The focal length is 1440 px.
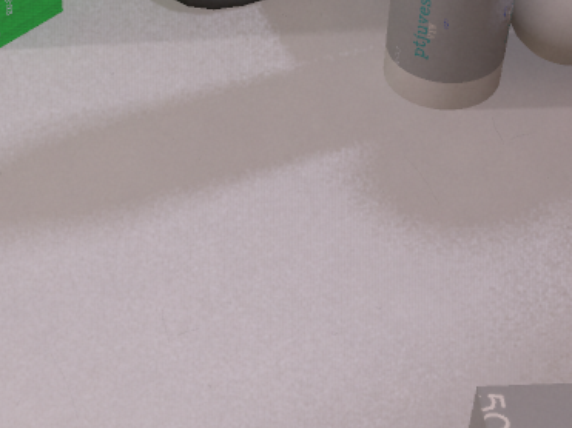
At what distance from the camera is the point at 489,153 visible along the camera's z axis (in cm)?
60.2

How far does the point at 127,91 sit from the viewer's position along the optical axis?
623 mm

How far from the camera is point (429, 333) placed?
1.746ft

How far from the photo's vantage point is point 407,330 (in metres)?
0.533
